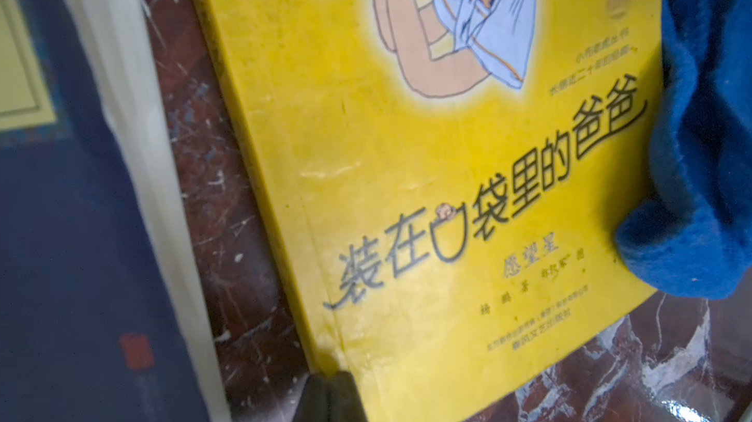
The separation between the fingertips and the yellow book at 371,153 measures 62 mm.
